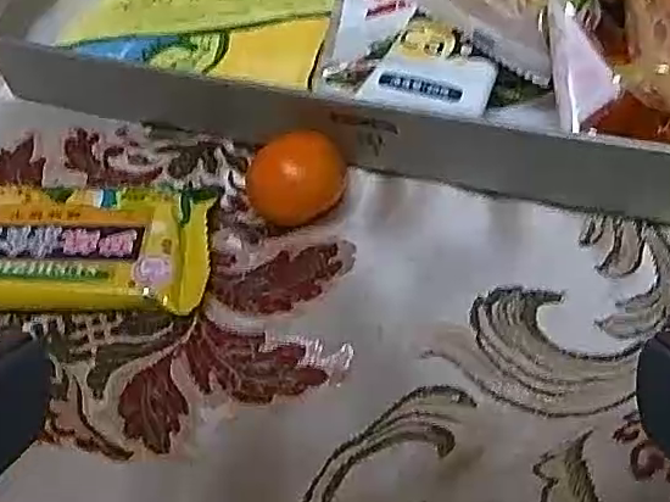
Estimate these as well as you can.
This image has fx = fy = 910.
Operator: Pick the item nearer the photo's right edge: the yellow snack bar or the small orange located at [294, 177]?
A: the yellow snack bar
B: the small orange
Robot: B
Operator: If this photo were rotated a quarter turn counterclockwise, would the yellow snack bar end up above or below the small orange located at [294, 177]?
A: above
B: below
Robot: B
